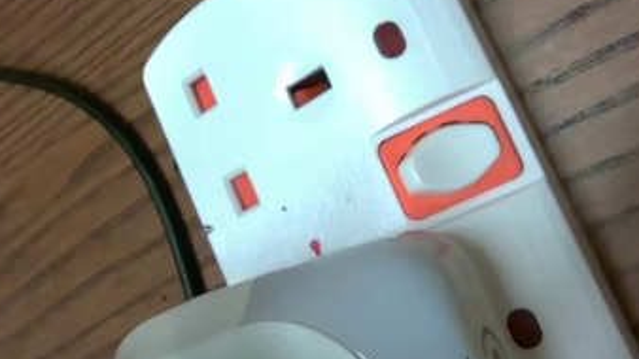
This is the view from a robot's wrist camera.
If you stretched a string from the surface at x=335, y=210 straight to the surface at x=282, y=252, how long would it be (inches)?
about 0.6 inches
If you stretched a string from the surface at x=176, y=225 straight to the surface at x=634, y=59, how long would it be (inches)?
about 4.4 inches
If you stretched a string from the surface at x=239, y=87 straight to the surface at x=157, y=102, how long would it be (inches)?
about 0.8 inches
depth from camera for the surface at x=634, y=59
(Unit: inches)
about 4.6 inches
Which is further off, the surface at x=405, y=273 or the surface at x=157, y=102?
the surface at x=157, y=102
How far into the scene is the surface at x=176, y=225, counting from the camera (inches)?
about 6.4 inches
